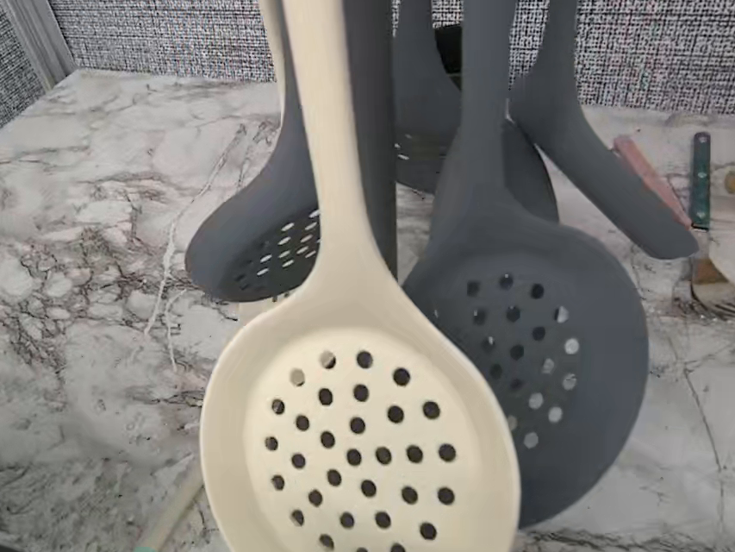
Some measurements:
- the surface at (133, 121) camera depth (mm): 688
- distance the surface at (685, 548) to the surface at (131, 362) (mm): 364
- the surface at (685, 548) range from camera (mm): 297
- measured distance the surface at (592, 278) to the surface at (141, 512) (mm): 282
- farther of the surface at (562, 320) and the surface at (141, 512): surface at (141, 512)
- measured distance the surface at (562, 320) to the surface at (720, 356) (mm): 213
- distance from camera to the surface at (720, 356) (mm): 374
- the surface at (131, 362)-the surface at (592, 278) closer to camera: surface at (592, 278)
